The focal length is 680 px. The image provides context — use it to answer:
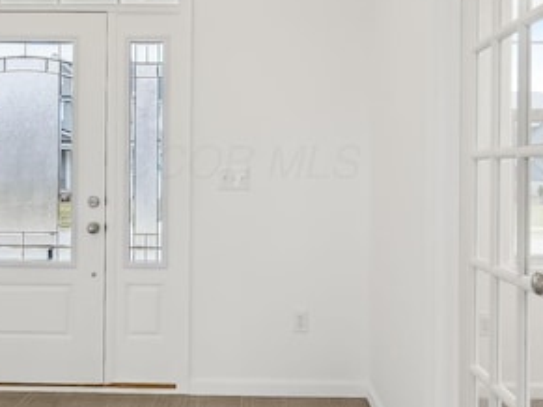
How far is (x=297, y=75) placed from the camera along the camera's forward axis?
3845 millimetres

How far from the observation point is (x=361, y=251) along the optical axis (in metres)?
3.91

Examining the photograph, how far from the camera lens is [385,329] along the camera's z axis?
3.40 meters

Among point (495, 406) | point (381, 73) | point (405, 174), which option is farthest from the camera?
point (381, 73)

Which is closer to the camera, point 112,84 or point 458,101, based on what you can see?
point 458,101

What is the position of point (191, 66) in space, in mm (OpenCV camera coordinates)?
(-456, -777, 3795)

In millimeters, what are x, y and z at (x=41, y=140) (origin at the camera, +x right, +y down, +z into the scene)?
(-1310, -357, 3810)

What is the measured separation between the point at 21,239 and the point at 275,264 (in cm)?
146

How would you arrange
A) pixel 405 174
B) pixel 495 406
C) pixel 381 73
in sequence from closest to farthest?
pixel 495 406, pixel 405 174, pixel 381 73

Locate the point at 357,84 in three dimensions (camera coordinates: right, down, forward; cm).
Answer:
(48, -68, 386)

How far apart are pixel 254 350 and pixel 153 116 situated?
56.8 inches

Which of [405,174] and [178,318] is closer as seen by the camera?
[405,174]

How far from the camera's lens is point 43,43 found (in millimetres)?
3794

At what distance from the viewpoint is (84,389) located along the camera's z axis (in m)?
3.90

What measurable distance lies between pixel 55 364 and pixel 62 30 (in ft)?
6.25

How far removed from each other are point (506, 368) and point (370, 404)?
6.12ft

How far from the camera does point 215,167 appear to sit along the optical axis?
385 centimetres

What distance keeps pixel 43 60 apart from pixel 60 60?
10cm

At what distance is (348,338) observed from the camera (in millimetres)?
3928

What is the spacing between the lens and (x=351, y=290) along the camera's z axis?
12.9 feet

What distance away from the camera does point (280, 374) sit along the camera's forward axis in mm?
3929

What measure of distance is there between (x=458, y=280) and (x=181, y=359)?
6.42 feet
